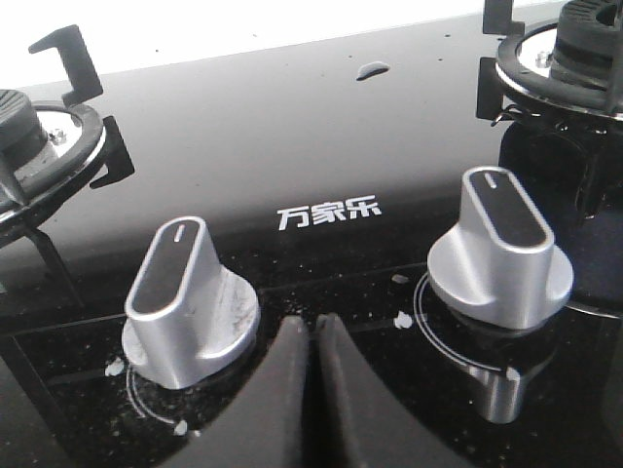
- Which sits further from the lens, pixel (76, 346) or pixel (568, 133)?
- Pixel (568, 133), it's more distant.
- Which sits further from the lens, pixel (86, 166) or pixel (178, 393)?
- Pixel (86, 166), it's more distant.
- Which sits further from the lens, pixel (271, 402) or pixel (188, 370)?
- Pixel (188, 370), it's more distant.
